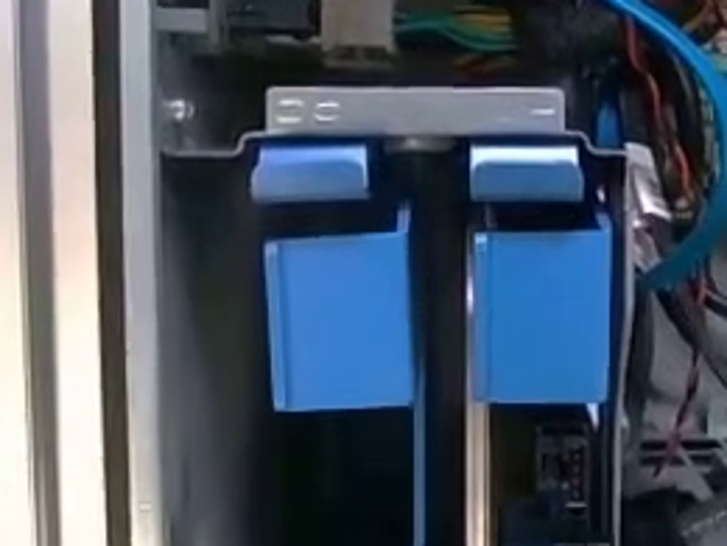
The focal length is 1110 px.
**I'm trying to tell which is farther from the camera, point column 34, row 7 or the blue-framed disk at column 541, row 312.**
The farther one is point column 34, row 7.

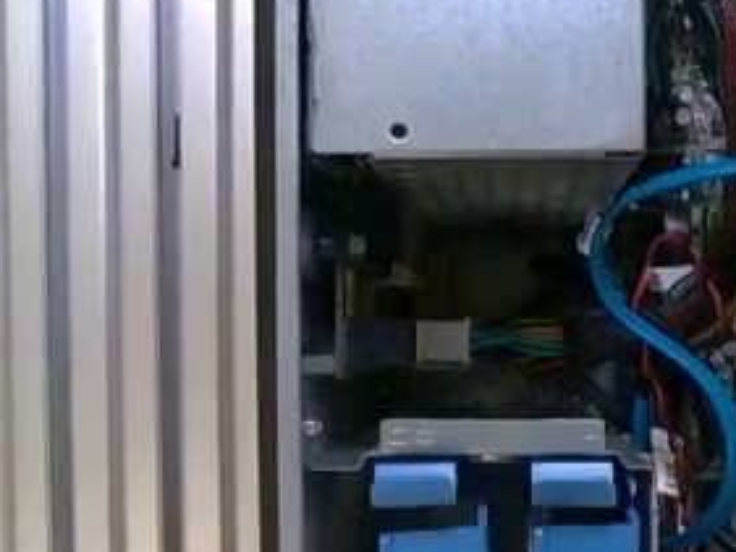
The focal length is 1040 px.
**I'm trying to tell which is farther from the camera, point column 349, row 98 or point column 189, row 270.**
The farther one is point column 189, row 270.

